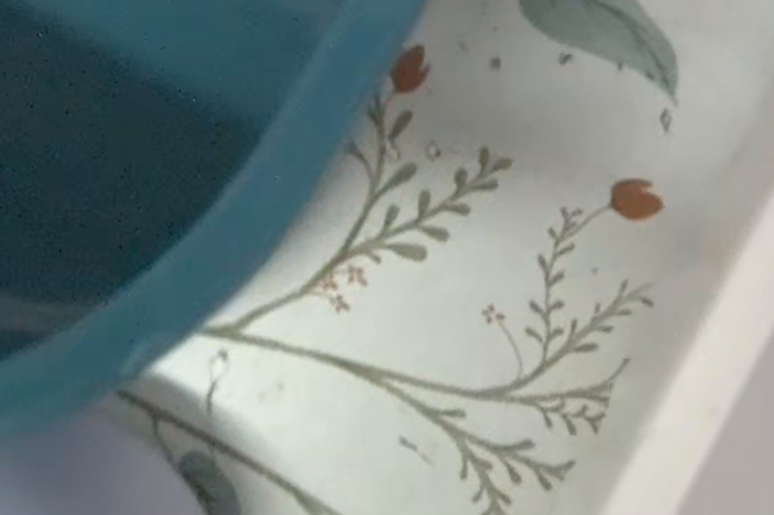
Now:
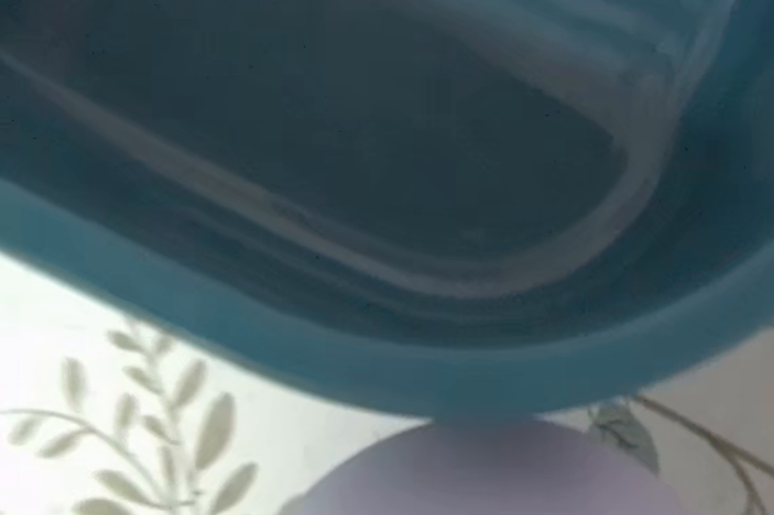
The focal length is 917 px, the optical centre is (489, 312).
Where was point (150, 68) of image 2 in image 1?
out of view
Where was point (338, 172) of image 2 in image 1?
out of view
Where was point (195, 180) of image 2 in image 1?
out of view
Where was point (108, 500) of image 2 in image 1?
out of view
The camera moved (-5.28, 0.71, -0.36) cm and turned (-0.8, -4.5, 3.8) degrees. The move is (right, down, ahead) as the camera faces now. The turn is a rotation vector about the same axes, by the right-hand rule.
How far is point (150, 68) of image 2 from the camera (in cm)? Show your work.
In image 1: out of view, so can't triangulate
Depth by eye: about 15.0 cm
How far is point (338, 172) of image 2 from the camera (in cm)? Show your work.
In image 1: out of view, so can't triangulate
Depth by eye: about 15.0 cm
